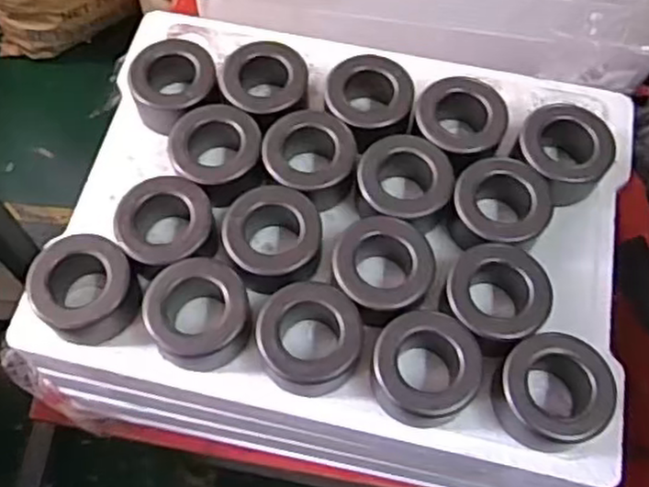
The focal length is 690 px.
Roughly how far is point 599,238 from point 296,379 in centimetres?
23.0

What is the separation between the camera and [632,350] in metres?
0.577

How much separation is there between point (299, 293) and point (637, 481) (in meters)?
0.340

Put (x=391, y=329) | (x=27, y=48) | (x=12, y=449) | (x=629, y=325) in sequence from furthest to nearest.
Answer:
1. (x=27, y=48)
2. (x=12, y=449)
3. (x=629, y=325)
4. (x=391, y=329)

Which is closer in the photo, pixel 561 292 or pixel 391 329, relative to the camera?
pixel 391 329

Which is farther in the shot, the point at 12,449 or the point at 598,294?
the point at 12,449

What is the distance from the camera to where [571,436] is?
1.274 feet

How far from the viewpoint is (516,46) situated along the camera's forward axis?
1.723ft

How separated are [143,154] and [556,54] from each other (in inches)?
12.20

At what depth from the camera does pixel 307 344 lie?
1.427 feet

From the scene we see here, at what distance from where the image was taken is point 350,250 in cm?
41.9

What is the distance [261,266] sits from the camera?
426 mm

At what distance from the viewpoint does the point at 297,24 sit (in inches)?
22.25

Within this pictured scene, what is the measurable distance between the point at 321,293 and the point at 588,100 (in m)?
0.264

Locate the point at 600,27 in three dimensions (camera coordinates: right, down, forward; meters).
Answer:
(0.191, -0.150, 0.482)

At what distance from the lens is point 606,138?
46.0cm

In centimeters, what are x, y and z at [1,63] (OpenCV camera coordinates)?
(-73.5, -40.8, 153.7)

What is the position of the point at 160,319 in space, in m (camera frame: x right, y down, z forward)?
(-0.096, 0.044, 0.402)

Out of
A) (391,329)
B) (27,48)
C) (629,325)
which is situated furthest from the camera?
(27,48)

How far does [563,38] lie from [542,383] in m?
0.247

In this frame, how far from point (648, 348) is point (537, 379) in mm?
191

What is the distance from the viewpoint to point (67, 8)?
143.6 cm

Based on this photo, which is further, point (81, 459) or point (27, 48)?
point (27, 48)
